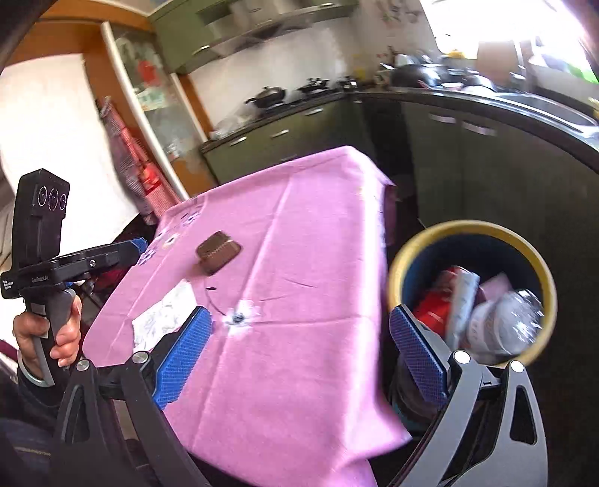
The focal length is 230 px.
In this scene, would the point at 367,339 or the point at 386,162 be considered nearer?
the point at 367,339

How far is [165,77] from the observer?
130.1 centimetres

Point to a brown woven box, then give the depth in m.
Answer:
(218, 251), 0.329 m

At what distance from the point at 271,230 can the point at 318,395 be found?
0.26 metres

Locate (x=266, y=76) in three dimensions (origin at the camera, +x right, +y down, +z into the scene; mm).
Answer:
(-295, -1627, 1744)

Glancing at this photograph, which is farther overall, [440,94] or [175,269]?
[440,94]

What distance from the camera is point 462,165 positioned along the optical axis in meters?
0.56

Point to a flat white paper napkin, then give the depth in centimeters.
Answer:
(165, 316), 29.0 centimeters

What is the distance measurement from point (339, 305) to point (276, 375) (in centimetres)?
8.8

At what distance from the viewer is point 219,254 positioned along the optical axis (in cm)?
33.0

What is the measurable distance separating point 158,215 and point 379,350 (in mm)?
1581

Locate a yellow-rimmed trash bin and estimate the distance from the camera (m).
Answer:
(471, 227), 0.266 m

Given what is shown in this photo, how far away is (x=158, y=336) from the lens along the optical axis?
260 mm

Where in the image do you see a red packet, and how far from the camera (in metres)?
[431,311], 0.256 metres

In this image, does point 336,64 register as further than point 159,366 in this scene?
Yes

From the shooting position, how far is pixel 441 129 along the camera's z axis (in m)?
0.59

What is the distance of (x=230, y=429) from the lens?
0.14m

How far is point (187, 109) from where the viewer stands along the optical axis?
1.60 meters

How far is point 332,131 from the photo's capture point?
65.13 inches

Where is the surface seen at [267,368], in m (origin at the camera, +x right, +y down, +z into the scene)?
(-0.027, 0.107, 0.184)

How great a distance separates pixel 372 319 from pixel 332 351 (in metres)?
0.05

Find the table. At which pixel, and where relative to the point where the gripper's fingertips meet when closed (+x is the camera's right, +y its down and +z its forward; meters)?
[300,224], offset (0.003, -0.071, 0.217)

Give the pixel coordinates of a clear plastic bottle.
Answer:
(505, 322)
